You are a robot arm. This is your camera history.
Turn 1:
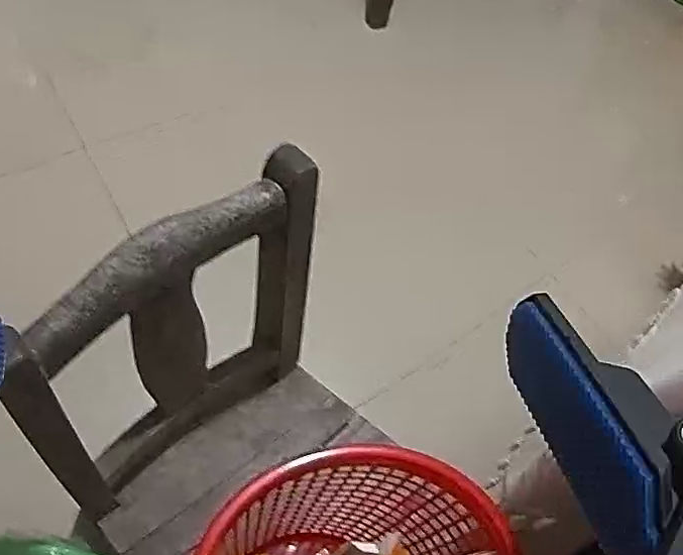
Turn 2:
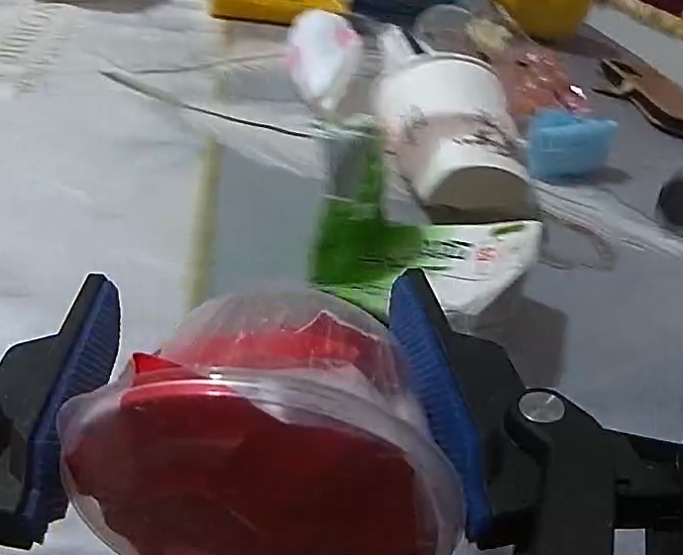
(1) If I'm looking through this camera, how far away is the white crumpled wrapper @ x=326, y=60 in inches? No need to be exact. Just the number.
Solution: 14
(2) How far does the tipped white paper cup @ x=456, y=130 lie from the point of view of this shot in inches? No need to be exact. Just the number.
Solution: 12
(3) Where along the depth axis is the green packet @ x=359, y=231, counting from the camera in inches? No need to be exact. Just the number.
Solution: 9
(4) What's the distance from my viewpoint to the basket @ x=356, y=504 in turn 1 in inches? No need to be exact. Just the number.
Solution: 18
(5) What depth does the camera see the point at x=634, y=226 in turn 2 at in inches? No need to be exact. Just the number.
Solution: 14
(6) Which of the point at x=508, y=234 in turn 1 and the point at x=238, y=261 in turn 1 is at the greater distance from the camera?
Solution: point at x=508, y=234 in turn 1
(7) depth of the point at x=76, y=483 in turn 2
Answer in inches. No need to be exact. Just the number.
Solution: 3
